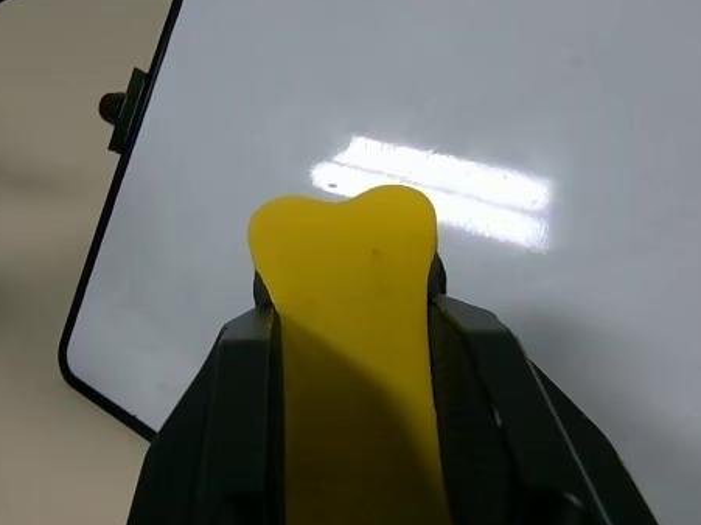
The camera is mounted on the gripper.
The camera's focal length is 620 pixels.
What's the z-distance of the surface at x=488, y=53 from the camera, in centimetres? 15.2 centimetres
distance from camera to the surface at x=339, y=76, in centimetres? 16.4 centimetres
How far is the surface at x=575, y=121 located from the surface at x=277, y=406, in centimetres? 10.4 centimetres
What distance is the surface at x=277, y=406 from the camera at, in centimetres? 7.8 centimetres
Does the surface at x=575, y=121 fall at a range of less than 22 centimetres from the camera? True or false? true
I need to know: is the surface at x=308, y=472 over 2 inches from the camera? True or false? true
